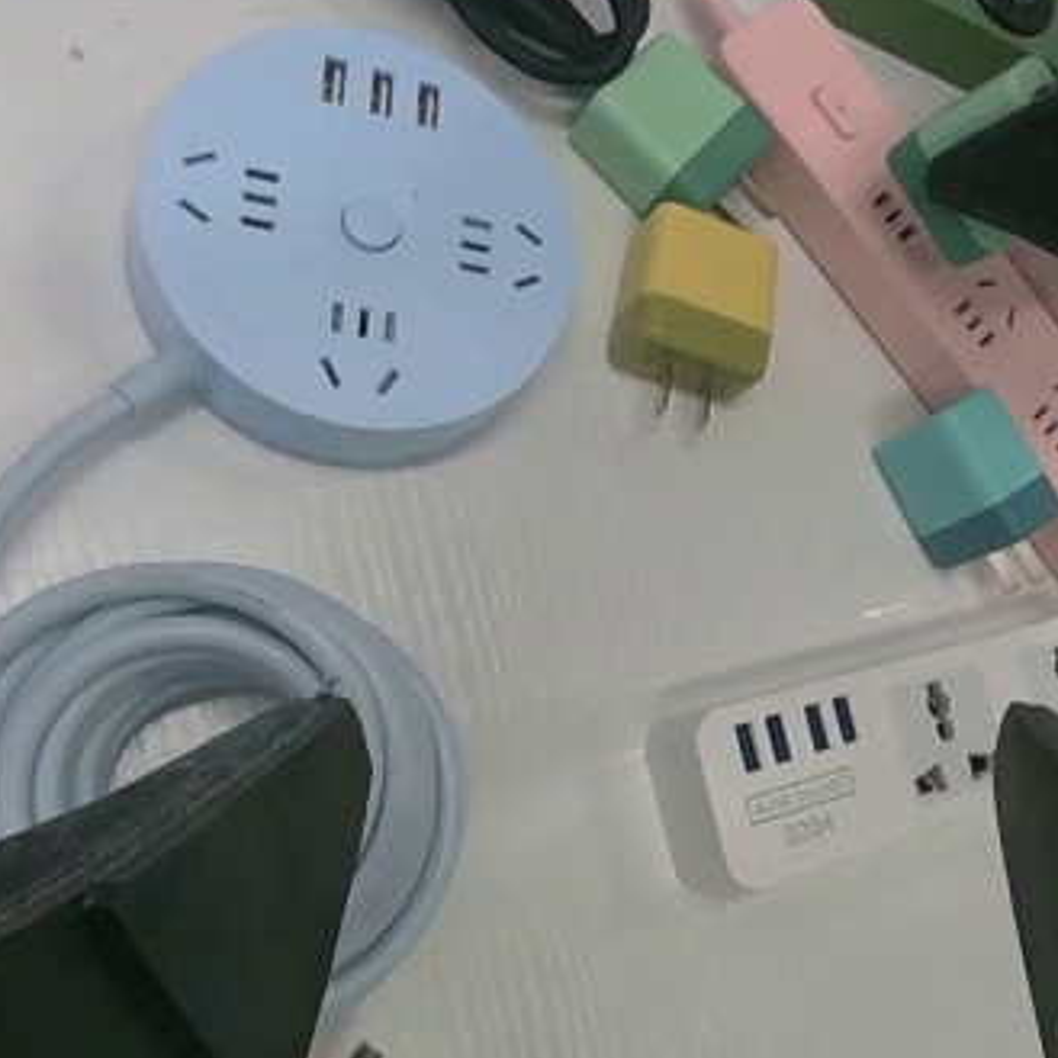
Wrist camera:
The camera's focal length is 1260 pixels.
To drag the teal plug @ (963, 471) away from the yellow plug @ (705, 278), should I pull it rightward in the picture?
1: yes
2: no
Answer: 1
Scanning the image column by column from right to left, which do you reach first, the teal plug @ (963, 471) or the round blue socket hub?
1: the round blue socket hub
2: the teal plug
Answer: 2
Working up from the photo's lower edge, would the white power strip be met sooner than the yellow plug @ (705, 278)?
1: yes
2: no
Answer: 1
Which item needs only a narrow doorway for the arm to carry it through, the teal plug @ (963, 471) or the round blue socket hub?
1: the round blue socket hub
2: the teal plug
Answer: 2
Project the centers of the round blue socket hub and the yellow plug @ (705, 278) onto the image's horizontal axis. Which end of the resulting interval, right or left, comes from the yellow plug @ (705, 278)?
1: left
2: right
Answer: 2
